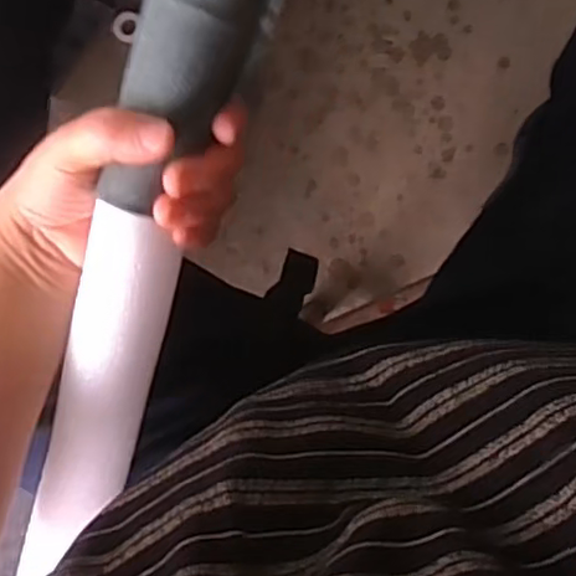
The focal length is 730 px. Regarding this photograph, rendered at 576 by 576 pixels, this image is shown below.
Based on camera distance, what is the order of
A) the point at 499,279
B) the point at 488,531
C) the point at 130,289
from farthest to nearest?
the point at 499,279 > the point at 130,289 > the point at 488,531

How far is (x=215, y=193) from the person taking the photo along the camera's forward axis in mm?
350

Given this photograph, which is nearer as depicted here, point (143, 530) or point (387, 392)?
point (143, 530)

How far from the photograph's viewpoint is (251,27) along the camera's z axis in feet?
1.072

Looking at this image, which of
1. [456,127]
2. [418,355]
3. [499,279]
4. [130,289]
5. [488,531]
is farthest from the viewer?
[456,127]

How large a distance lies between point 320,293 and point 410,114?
0.931 ft

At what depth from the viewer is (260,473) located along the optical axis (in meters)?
0.268

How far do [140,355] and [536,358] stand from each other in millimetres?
204

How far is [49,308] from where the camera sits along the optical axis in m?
0.383

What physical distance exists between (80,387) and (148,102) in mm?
146

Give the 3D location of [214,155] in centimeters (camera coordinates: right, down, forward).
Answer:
(-3.4, -6.1, 34.0)

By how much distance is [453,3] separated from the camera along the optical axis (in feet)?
3.198

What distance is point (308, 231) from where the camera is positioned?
106.5 centimetres

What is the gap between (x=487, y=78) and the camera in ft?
3.226

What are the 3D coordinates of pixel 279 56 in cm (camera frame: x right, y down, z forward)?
(-1.1, -32.6, 101.7)

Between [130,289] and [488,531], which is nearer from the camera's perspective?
[488,531]

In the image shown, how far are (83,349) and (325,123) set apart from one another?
70.5 cm

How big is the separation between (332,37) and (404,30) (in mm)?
104

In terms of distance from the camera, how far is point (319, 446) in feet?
0.927

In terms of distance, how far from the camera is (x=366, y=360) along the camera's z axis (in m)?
0.316

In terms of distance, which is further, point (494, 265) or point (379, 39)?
point (379, 39)

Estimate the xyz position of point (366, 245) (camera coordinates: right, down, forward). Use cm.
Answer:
(11.5, -6.2, 105.5)

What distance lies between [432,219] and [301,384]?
75.2cm
